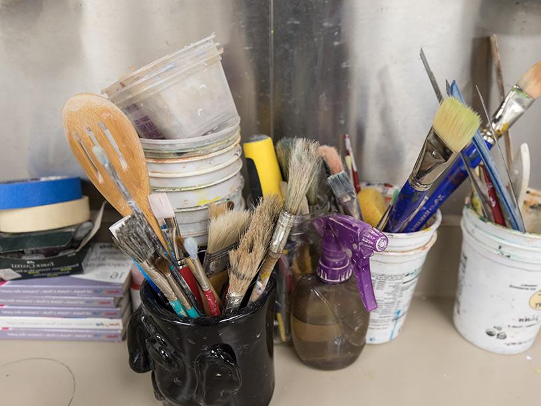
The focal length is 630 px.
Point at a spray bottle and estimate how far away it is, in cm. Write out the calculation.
Location: (336, 294)
Opposite edges: (320, 369), (355, 218)
Apparent size = √((355 − 320)² + (369 − 218)²) = 155 px
Real size ≈ 15.7 cm
Distance = focal length × real size / apparent size = 630 × 15.7 / 155 = 63.8 cm
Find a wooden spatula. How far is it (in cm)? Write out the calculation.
Location: (117, 147)
Opposite edges: (76, 95), (168, 251)
Apparent size = √((168 − 76)² + (251 − 95)²) = 181 px
Real size ≈ 15.7 cm
Distance = focal length × real size / apparent size = 630 × 15.7 / 181 = 54.6 cm
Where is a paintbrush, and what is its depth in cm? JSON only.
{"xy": [500, 126], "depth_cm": 66.9}
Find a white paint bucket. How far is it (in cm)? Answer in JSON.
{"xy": [514, 271], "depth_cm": 65.7}
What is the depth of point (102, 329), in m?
0.705
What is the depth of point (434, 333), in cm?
74.3
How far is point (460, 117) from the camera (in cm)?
54.5
